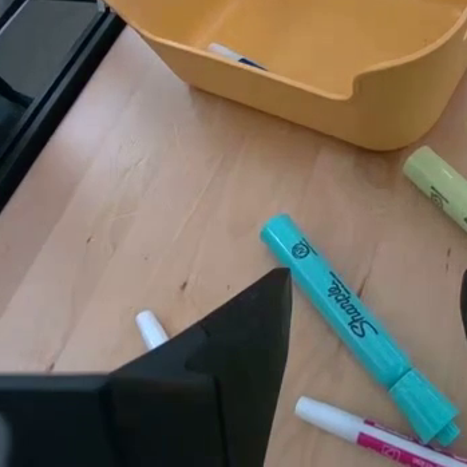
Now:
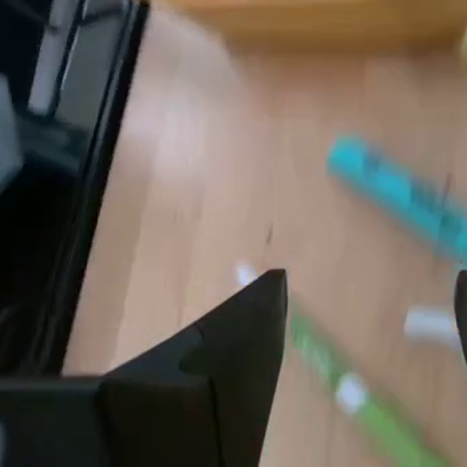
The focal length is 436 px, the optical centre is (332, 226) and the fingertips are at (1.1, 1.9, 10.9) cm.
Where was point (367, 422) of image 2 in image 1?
out of view
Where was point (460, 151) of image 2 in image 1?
[381, 259]
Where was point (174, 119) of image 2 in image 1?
[118, 138]
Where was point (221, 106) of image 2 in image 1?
[172, 141]
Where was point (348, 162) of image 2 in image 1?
[281, 238]
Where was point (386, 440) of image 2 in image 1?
out of view
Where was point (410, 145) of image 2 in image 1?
[339, 238]
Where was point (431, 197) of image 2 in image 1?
[347, 294]
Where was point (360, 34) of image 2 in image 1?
[321, 126]
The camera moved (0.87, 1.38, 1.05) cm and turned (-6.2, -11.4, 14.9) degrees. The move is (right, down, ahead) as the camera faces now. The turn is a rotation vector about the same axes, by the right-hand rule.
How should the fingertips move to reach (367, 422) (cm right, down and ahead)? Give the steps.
Match in image 1: out of view, so can't triangulate
Estimated depth: about 17.7 cm
Right of the camera = (x - centre x) * depth / focal length = (367 - 332) * 17.7 / 436 = 1.4 cm
Down from the camera = (y - centre y) * depth / focal length = (422 - 226) * 17.7 / 436 = 8.0 cm
From the fingertips = (right, down, depth) - fingertips = (1.4, 8.0, 17.7) - (1.1, 1.9, 10.9) = (0.3, 6.1, 6.8) cm
Is that point where the fingertips would close? no
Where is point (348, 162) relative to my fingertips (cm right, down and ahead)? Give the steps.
Match in image 1: (281, 238)
Lens distortion: small
Corrected for the turn = (281, 238) rotated by (6.2, 11.4, -14.9) degrees = (366, 193)
Parallax in y = 193 - 162 = 31 px
Pixels from centre = 193 - 226 = -33 px
Depth = (focal length * move down - pixels from centre * move ahead) / parallax = (436 * 1.38 - (-33) * 1.05) / 31 = (601.68 - (-34.65)) / 31 = 636.33 / 31 = 20.5 cm
Right of the camera = (x - centre x) * depth / focal length = (348 - 332) * 20.5 / 436 = 0.8 cm
Down from the camera = (y - centre y) * depth / focal length = (162 - 226) * 20.5 / 436 = -3.0 cm
From the fingertips = (right, down, depth) - fingertips = (0.8, -3.0, 20.5) - (1.1, 1.9, 10.9) = (-0.3, -4.9, 9.6) cm
Is that point where the fingertips would close? no
